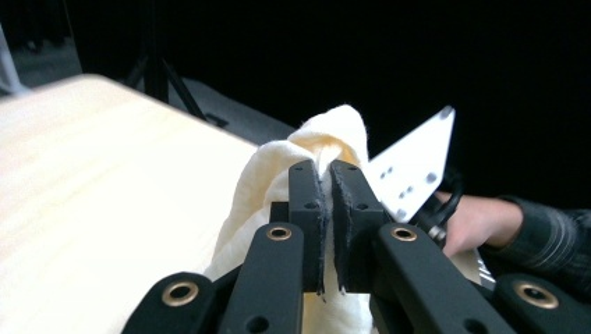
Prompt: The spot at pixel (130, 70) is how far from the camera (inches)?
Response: 54.9

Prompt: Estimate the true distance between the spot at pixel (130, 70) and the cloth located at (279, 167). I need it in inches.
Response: 60.9

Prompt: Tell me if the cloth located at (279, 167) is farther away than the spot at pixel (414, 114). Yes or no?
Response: No.

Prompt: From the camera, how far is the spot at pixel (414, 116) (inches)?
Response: 41.9

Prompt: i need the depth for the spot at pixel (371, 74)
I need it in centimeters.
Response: 106.5

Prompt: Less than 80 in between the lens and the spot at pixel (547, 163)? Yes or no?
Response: Yes.

